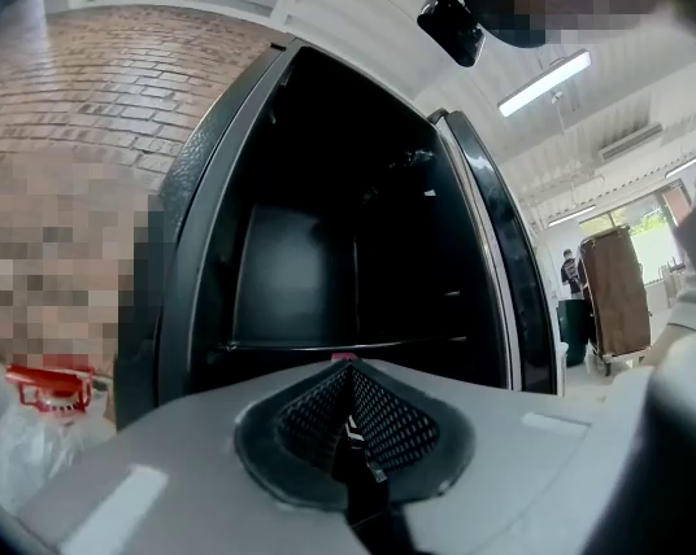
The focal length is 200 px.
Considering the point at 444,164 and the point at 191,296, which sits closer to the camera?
the point at 191,296

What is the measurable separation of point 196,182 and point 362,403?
14.5cm

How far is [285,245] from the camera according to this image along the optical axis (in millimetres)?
432

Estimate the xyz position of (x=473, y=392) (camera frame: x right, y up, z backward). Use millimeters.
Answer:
(50, -48, -66)

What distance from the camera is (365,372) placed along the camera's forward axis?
3.76 inches

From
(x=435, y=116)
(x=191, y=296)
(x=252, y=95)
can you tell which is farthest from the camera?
(x=435, y=116)

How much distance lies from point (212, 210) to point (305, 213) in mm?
422

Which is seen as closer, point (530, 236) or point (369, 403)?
point (369, 403)

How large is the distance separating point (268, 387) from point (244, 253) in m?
0.362

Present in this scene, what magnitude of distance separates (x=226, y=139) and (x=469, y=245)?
12.74 inches

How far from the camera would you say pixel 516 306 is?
0.715ft

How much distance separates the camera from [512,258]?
22.9 cm

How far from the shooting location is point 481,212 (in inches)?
10.59

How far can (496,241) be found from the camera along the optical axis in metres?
0.247

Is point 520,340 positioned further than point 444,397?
Yes

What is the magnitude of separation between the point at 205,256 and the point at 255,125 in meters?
0.100

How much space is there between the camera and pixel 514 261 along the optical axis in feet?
0.741

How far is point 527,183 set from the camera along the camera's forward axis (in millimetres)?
2734

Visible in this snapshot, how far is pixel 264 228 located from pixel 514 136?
352.7 cm

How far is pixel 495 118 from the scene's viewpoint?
66.06 inches

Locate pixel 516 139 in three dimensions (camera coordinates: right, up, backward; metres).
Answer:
(2.463, 1.994, -1.911)

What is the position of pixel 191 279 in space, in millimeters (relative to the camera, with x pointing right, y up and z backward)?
(-71, -2, -76)

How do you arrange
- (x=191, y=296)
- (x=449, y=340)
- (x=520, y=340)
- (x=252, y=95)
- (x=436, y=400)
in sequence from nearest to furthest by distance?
(x=436, y=400) < (x=191, y=296) < (x=252, y=95) < (x=520, y=340) < (x=449, y=340)
